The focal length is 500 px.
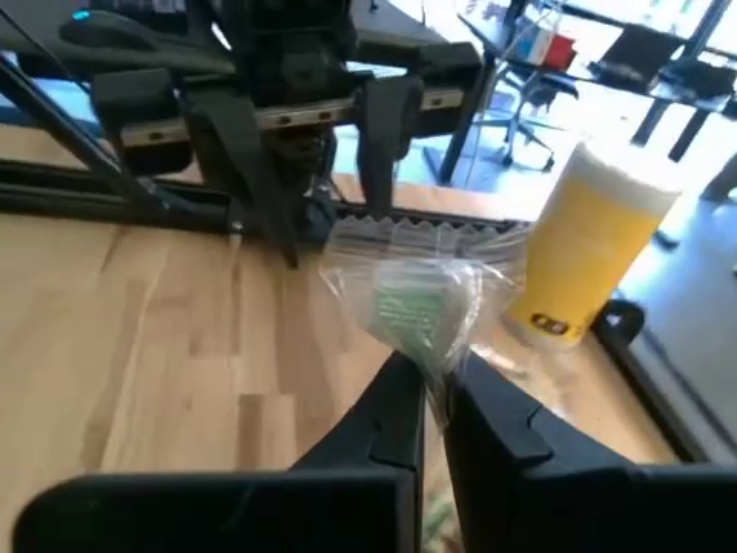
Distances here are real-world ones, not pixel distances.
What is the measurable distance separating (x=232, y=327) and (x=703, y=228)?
349.3 cm

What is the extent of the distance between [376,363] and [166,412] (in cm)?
18.4

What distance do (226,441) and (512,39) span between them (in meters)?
2.184

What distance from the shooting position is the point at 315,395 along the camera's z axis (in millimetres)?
421

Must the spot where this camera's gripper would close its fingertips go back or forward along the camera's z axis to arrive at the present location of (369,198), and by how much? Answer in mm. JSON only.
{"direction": "forward", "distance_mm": 123}

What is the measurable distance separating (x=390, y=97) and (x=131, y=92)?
0.114m

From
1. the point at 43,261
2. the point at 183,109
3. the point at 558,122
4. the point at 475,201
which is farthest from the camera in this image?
the point at 558,122

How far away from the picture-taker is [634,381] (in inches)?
20.24

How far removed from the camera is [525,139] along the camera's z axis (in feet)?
10.270

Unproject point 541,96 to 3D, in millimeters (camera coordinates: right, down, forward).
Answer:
(846, -883, 2382)

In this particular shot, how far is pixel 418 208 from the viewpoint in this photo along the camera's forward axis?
27.44 inches

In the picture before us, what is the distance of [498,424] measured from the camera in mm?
67

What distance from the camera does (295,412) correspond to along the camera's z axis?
1.324ft

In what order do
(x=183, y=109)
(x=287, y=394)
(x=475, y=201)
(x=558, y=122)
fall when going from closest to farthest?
(x=183, y=109)
(x=287, y=394)
(x=475, y=201)
(x=558, y=122)

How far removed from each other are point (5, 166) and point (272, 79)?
1.452 feet

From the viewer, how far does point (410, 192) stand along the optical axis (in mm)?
729

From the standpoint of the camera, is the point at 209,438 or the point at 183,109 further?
the point at 209,438

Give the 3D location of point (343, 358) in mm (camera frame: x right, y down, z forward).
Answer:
(-23, 76, 461)

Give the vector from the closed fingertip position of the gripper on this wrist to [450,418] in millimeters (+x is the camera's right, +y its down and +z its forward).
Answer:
(0, 6, -23)

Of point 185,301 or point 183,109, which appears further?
point 185,301

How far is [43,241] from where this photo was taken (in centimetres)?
48.3

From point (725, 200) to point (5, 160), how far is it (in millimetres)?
4347

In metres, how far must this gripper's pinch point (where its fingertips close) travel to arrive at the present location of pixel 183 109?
0.168

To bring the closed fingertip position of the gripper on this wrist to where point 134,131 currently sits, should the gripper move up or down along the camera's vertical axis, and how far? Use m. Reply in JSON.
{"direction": "up", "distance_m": 0.085}

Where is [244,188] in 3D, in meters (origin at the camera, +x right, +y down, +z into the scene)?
(-0.059, -0.042, 0.239)

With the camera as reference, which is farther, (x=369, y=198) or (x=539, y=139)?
(x=539, y=139)

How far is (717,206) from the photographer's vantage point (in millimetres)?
3432
